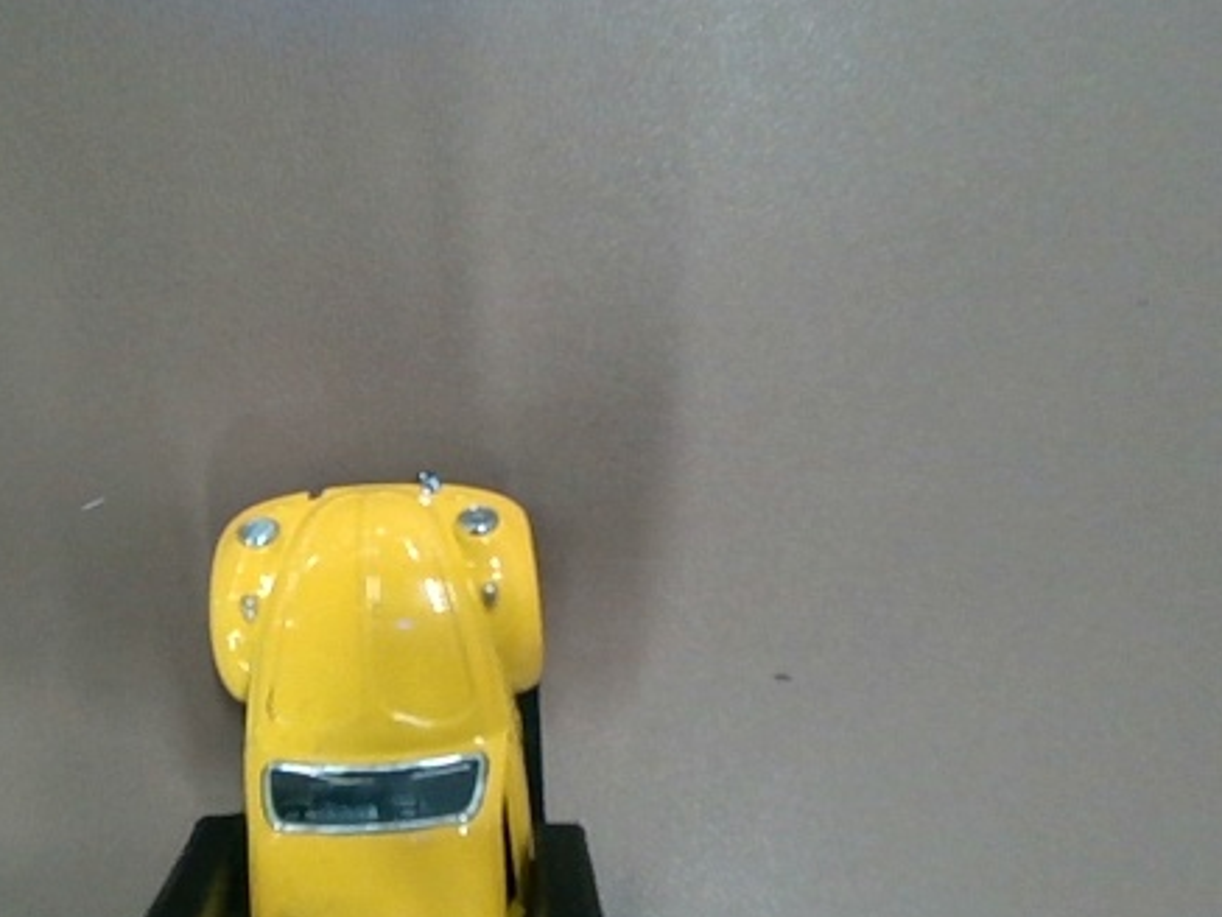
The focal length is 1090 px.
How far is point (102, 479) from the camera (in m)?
0.169
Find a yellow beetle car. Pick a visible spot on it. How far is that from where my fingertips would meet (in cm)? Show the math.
Where the fingertips would meet: pixel (396, 882), depth ≈ 16.4 cm
Yellow beetle car: pixel (378, 608), depth ≈ 14.8 cm
Forward = object depth − fingertip depth = 14.8 − 16.4 = -1.6 cm
Right of the fingertips ≈ -0.1 cm
Down from the fingertips ≈ -4.3 cm
Total distance = √(forward² + right² + down²) = √((-1.6)² + (-0.1)² + (-4.3)²) = 4.6 cm
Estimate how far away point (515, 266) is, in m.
0.164
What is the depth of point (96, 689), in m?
0.174
